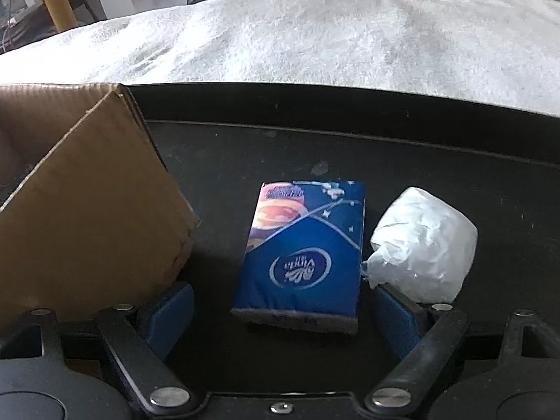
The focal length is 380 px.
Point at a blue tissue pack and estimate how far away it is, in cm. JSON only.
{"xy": [300, 274], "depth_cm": 13.3}
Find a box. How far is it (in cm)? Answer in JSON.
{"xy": [95, 230], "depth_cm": 10.8}
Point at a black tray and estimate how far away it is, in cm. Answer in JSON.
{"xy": [559, 200], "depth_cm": 15.0}
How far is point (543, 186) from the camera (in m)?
0.157
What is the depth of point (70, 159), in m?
0.095
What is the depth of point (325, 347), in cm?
12.9
